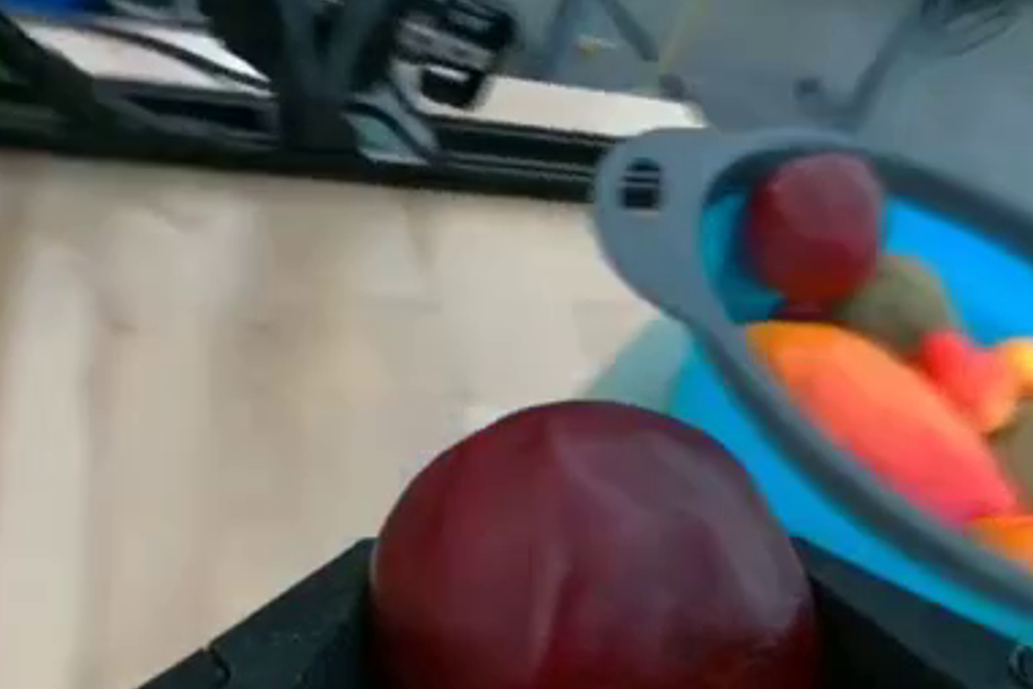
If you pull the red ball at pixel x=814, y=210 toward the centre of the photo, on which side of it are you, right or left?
left
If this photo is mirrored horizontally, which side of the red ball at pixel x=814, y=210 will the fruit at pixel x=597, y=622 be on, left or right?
right
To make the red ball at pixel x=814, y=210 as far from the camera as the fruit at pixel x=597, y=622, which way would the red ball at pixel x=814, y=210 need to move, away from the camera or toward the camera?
toward the camera
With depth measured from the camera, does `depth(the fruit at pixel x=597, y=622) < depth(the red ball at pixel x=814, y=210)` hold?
yes
